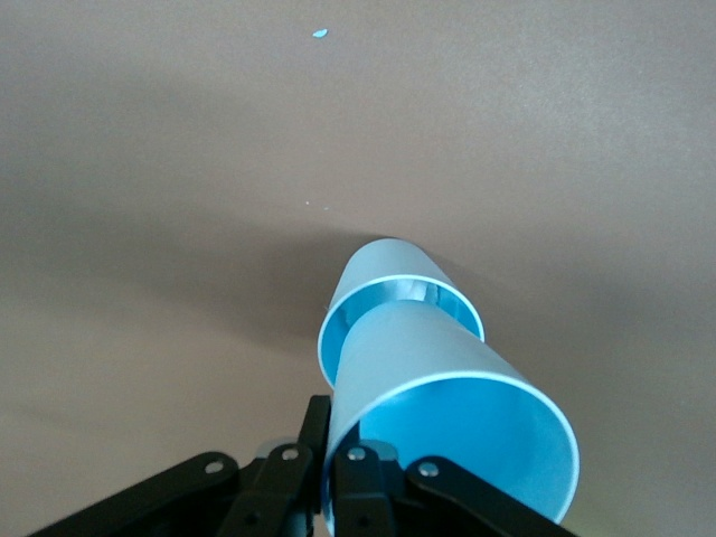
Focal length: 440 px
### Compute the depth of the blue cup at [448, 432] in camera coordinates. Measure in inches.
About 7.3 in.

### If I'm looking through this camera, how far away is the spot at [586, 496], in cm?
34.0 cm from the camera.

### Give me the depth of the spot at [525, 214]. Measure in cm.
Roughly 25.2 cm from the viewpoint.

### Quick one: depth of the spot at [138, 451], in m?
0.322 m or so.

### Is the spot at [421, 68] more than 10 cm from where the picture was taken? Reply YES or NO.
YES.

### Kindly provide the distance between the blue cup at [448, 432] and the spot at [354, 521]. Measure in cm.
Close to 10.9 cm.

